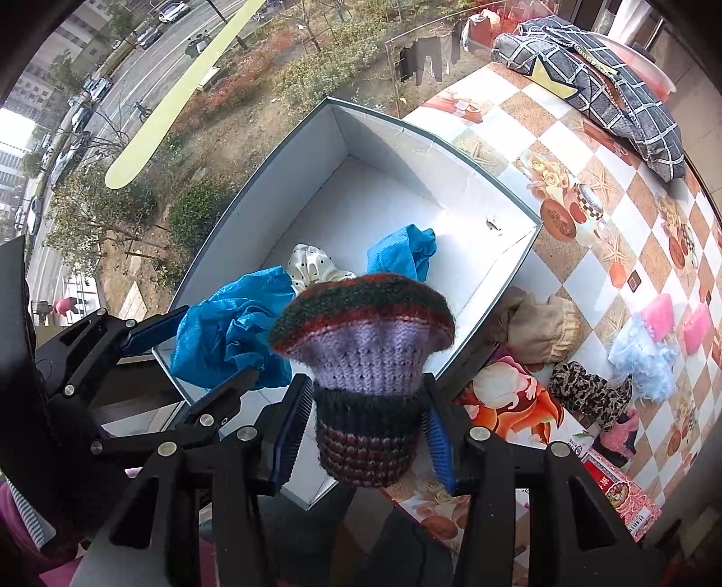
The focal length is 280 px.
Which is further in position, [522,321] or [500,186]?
[522,321]

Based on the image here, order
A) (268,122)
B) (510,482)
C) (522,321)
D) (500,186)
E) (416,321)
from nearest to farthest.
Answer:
(510,482), (416,321), (500,186), (522,321), (268,122)

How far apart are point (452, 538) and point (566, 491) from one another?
308mm

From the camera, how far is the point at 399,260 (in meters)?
0.21

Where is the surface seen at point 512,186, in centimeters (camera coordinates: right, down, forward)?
(16.2, -13.3, 25.0)

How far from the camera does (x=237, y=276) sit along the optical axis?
0.861 feet

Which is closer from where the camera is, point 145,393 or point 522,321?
point 522,321

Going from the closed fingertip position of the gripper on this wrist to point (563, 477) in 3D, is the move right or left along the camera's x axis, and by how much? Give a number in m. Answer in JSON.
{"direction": "right", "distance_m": 0.053}

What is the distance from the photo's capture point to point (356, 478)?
3.41 inches

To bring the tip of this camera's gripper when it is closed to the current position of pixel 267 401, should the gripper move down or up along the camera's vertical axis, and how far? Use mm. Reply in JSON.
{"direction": "down", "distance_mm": 66}

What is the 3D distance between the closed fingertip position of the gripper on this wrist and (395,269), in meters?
0.11

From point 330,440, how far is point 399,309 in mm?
52

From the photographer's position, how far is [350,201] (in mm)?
277

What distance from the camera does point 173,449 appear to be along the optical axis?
0.198 feet

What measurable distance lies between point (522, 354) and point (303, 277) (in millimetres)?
211

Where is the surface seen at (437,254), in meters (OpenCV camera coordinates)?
(0.072, -0.052, 0.261)

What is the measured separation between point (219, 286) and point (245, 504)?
23.9 centimetres

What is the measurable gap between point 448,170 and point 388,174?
0.09 m

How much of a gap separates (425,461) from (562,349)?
0.580 ft

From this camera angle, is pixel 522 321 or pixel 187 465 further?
pixel 522 321

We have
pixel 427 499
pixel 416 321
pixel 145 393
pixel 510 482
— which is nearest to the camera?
pixel 510 482

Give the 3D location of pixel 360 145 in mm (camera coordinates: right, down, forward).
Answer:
(-4, -164, 246)

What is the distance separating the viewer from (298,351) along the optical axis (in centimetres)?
8.6

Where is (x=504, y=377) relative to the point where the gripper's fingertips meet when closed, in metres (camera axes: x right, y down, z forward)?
(0.106, 0.016, 0.060)

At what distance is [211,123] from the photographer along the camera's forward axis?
1410mm

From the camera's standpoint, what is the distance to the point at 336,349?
3.22 inches

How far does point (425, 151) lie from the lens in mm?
193
